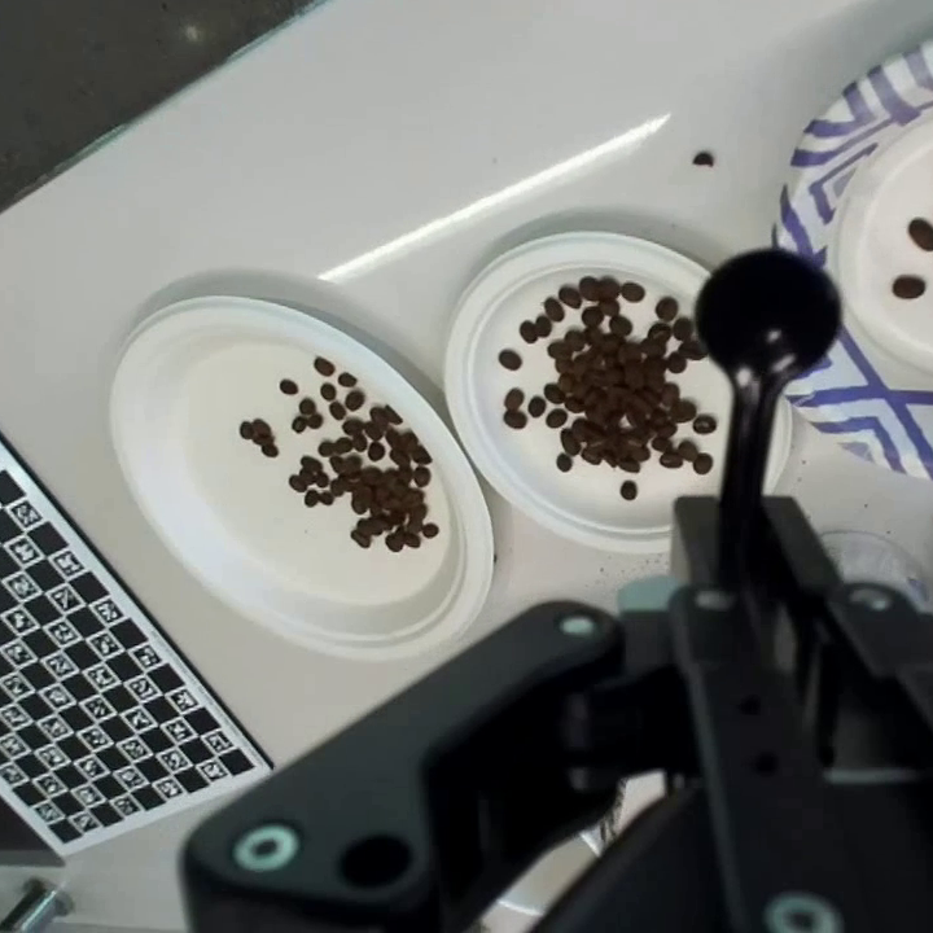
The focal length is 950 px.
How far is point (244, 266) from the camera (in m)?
0.44
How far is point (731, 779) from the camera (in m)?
0.09
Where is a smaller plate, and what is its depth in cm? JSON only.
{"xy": [268, 548], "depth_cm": 53.7}
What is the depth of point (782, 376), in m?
0.14
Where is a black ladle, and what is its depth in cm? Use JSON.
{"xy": [769, 302], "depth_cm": 14.1}
